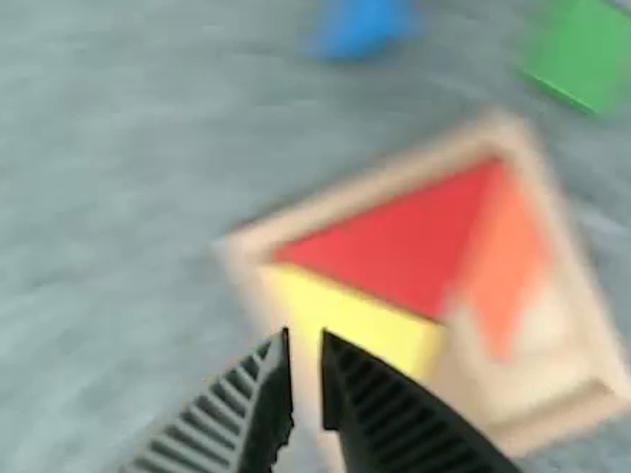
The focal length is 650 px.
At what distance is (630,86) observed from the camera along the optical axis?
0.242 metres

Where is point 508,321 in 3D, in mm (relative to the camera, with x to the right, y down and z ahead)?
(74, 33, 243)

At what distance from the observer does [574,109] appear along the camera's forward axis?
244 millimetres

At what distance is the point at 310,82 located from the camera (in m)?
0.251

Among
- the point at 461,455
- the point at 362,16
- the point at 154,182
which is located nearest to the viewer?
the point at 461,455

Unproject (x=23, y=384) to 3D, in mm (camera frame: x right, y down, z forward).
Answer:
(-117, 60, 268)

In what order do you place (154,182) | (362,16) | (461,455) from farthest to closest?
(154,182) > (362,16) > (461,455)

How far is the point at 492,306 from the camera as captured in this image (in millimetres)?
244

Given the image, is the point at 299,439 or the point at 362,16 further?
the point at 299,439

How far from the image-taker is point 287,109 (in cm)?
25.3

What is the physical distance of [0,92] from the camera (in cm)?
26.1

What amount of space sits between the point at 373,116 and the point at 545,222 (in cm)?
7.7

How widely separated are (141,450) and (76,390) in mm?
188

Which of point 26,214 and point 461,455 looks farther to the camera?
point 26,214

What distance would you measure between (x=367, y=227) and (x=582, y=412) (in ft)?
0.362

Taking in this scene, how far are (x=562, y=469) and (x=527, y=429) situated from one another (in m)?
0.026

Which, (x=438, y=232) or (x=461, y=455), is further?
(x=438, y=232)

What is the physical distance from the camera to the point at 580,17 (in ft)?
0.759

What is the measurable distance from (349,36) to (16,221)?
148 millimetres

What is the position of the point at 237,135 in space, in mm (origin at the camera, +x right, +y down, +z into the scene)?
(-30, -39, 255)

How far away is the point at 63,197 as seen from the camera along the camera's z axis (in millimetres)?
262

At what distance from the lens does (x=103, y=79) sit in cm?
25.8
